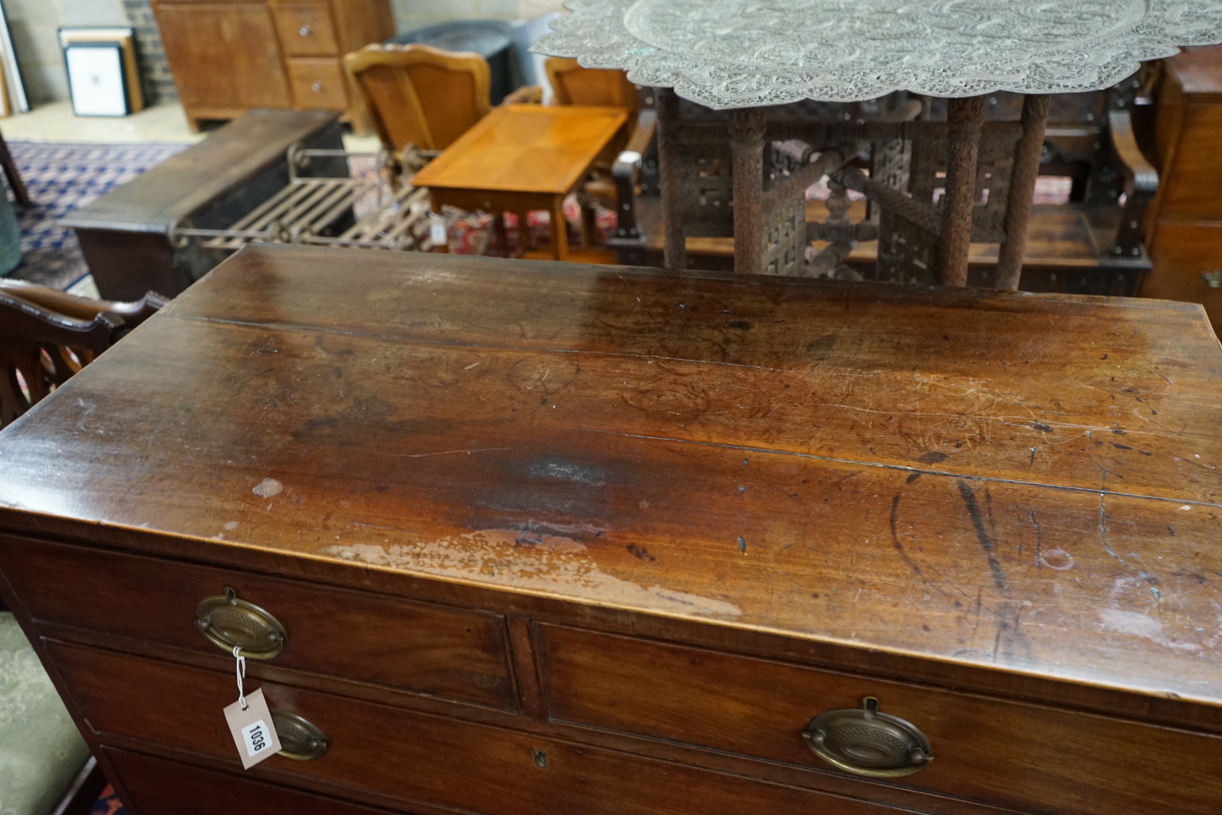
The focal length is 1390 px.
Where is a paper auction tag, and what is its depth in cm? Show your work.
Location: (252, 728)
Opposite edges: (247, 695), (258, 761)
Span in pixels = √((258 - 247)² + (761 - 695)²) = 67 px
True span ≈ 5.6 cm
Distance = focal length · true span / span in pixels = 1390 · 5.6 / 67 = 116.2 cm
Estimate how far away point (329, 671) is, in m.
1.140
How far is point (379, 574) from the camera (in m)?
1.066
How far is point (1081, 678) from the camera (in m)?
0.991
